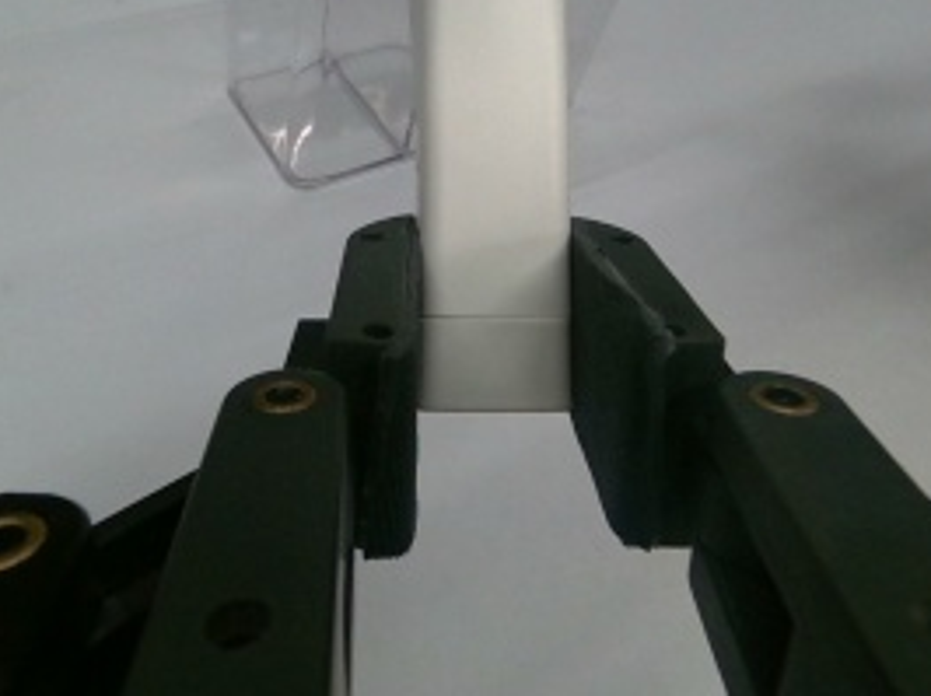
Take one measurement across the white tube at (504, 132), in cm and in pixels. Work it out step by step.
Real span ~ 1.8 cm
Endpoints: (418, 132), (565, 132)
Span in the image = 565 - 418 = 147 px
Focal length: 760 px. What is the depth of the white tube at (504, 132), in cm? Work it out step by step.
Depth = focal length * real span / span in the image = 760 * 1.8 / 147 = 9.3 cm
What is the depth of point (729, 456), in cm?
6.6
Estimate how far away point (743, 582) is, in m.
0.07
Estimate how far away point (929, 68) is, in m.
0.39
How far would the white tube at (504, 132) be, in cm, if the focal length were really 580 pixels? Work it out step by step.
Depth = focal length * real span / span in the image = 580 * 1.8 / 147 = 7.1 cm
